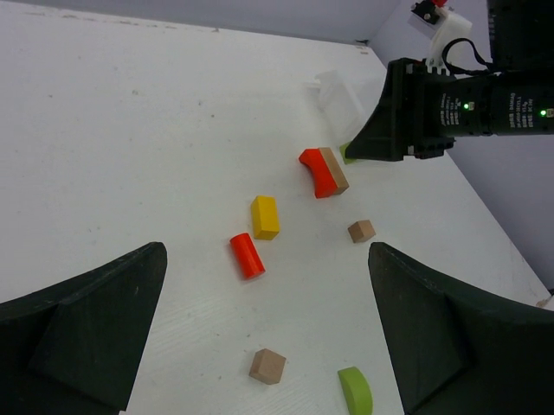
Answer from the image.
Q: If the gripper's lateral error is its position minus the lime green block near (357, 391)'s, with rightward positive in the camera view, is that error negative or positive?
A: negative
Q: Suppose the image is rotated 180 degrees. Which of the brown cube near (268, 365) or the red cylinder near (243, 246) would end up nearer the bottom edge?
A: the red cylinder
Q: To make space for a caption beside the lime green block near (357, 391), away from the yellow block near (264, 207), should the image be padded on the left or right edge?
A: right
